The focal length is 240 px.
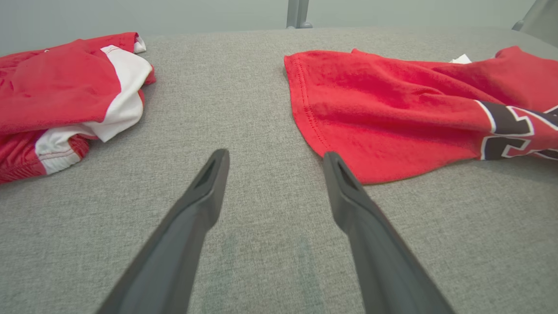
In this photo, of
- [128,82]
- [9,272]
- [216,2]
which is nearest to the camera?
[9,272]

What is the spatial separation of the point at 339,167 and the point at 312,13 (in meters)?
0.709

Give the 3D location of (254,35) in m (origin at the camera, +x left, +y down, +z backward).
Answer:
(0.036, -0.176, -0.333)

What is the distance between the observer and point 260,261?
0.144 m

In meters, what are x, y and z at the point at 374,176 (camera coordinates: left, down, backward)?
(-0.071, 0.015, -0.180)

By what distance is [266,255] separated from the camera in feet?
0.480

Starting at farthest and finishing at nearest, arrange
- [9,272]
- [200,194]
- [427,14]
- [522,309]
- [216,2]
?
1. [427,14]
2. [216,2]
3. [522,309]
4. [9,272]
5. [200,194]

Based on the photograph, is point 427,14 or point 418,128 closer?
point 418,128

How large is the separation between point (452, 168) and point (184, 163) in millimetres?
214

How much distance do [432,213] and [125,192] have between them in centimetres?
21.6

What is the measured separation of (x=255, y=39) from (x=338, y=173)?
29.7cm

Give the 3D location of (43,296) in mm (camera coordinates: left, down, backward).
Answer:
(131, 79, -122)

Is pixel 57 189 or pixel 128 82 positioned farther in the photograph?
pixel 128 82

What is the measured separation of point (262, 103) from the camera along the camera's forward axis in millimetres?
223

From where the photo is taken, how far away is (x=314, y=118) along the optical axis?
20.9 cm

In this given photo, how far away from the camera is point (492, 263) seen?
0.158 metres

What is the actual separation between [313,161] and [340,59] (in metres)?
0.107

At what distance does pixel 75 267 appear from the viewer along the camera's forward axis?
0.132 m

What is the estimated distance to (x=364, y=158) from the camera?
0.623 ft

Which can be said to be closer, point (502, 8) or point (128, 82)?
point (128, 82)

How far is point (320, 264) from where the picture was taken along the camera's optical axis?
0.146m

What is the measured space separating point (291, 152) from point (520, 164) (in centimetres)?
20.2

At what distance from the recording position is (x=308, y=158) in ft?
0.617
